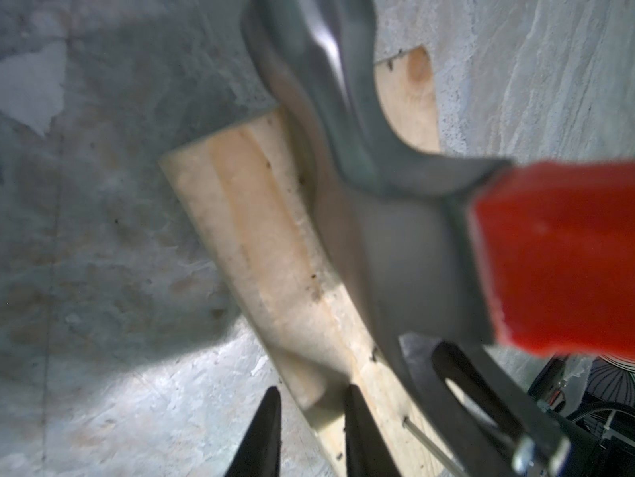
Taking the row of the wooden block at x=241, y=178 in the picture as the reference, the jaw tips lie below it.
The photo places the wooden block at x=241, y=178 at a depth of 6.5 centimetres.
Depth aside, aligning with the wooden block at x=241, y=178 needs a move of 1.7 centimetres left and 7.2 centimetres up.
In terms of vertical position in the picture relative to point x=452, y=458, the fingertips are further up.
